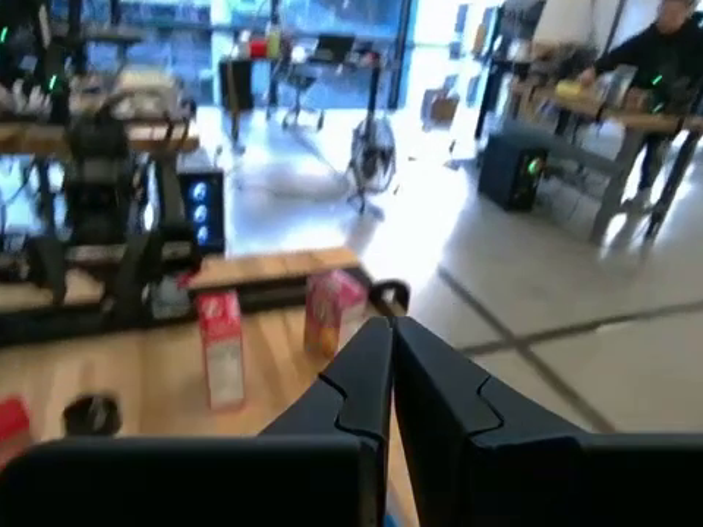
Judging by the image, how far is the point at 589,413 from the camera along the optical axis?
1.830 m

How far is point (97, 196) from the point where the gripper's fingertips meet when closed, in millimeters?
438

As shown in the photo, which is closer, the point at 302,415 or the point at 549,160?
the point at 302,415

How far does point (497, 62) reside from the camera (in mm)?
4114

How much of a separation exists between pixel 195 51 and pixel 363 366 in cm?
473.9

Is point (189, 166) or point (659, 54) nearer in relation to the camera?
point (189, 166)

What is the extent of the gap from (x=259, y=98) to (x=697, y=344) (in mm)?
4163

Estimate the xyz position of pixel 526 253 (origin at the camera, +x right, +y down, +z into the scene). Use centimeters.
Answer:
(112.7, -6.1, 305.8)

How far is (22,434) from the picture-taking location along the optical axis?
428mm

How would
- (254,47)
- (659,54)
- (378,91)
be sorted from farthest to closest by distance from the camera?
(378,91) → (254,47) → (659,54)

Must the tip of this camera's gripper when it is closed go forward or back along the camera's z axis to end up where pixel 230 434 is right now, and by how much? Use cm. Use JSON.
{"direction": "forward", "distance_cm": 42.2}

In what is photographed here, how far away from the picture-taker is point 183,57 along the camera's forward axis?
4.205 metres

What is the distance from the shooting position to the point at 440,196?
383.9 cm

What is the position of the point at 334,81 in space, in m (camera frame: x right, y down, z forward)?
(-0.169, -1.837, 4.789)

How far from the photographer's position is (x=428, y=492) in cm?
7.8

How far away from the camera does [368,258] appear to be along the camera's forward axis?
2792 millimetres

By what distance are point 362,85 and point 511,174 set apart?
202.9 centimetres

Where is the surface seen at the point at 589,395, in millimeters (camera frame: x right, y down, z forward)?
(965, 537, 1916)

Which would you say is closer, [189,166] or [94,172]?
[94,172]

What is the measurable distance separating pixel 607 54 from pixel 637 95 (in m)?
0.349

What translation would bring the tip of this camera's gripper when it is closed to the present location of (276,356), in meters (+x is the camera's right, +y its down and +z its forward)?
(-0.114, 0.109, 0.544)

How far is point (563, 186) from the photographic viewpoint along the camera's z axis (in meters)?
3.785

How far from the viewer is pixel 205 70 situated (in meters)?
4.298

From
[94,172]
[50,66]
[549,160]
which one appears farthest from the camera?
[549,160]

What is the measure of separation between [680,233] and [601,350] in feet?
6.649

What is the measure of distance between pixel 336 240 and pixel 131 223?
8.088 feet

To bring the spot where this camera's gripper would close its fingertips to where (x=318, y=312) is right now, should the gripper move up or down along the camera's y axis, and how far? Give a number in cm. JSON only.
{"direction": "down", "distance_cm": 4.5}
